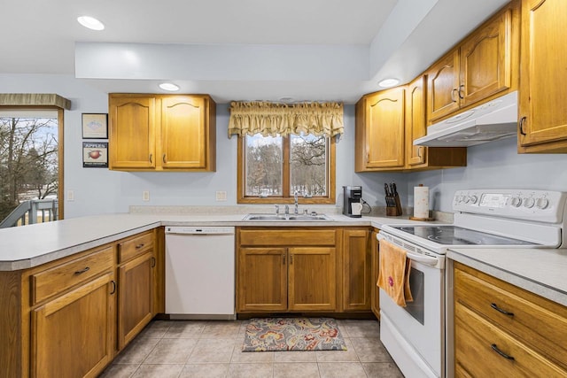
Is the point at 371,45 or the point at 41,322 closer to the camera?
the point at 41,322

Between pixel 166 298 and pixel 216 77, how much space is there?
1.95 m

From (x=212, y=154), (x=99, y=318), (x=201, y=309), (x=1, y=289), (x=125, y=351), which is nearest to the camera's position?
(x=1, y=289)

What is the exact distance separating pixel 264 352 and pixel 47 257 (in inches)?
58.6

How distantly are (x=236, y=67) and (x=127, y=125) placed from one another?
1.21 m

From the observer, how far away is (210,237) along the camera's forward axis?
2389 mm

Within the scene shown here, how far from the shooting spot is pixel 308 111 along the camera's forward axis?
2895 mm

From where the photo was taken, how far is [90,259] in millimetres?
1528

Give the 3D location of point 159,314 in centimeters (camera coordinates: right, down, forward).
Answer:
(-112, 114, 250)

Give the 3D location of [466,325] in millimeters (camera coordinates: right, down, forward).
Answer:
(798, 595, 1205)

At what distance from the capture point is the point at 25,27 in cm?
211

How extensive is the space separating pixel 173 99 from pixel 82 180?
139cm

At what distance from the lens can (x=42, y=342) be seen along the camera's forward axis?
1188 millimetres

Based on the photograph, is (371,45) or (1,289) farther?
(371,45)

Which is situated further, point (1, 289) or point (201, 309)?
point (201, 309)

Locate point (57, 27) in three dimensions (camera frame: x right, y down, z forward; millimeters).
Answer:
(-1732, -1234, 2113)

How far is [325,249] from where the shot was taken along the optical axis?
7.91ft

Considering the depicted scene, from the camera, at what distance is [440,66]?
195 centimetres

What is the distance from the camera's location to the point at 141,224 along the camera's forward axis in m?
2.17

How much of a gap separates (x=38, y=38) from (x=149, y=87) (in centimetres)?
88

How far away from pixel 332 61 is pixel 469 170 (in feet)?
4.60

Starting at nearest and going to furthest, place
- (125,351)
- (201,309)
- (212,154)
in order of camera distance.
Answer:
(125,351)
(201,309)
(212,154)

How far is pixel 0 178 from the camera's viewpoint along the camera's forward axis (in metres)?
3.01
